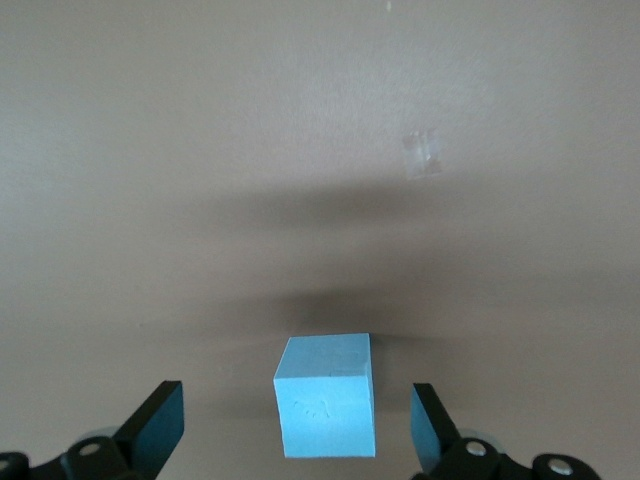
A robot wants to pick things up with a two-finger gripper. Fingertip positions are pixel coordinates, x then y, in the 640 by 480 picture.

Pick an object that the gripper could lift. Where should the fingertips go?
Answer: [[273, 391], [387, 389]]

